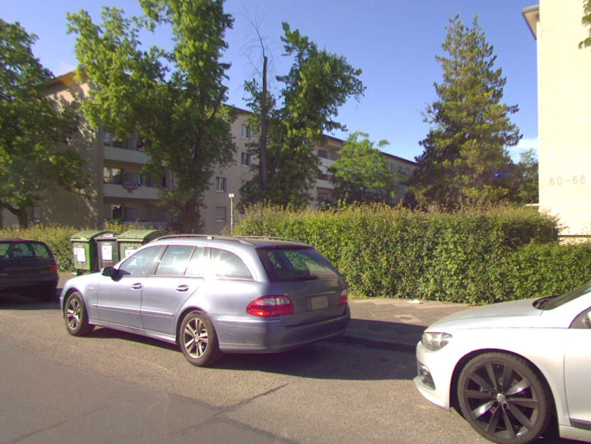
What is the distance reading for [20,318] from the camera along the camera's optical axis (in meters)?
8.99

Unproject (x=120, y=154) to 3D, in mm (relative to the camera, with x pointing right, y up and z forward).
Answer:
(-13429, 5062, 36405)

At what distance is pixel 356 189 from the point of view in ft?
118

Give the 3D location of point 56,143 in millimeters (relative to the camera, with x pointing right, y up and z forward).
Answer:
(-17498, 5649, 35129)

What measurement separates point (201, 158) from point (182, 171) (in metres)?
1.43

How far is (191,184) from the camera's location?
29774 mm

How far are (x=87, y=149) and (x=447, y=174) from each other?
86.1ft

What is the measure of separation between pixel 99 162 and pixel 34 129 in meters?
4.54

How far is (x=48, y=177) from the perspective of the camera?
106 feet

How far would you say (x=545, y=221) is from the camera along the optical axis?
34.6ft

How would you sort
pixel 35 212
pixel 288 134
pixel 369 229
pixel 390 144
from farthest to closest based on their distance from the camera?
pixel 35 212, pixel 390 144, pixel 288 134, pixel 369 229

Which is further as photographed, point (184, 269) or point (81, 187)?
point (81, 187)

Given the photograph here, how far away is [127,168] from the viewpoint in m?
38.6

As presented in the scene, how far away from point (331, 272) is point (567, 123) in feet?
47.3

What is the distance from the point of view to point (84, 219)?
35592 mm

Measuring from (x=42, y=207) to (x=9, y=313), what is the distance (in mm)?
33558

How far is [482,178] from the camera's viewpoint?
28502mm

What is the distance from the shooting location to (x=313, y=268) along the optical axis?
17.8 feet

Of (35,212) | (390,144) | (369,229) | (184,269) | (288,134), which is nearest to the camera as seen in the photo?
(184,269)

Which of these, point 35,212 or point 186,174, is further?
point 35,212

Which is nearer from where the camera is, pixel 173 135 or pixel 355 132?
pixel 173 135

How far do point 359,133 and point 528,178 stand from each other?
13.3 metres

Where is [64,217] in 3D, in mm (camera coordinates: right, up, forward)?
(-17967, 335, 37397)
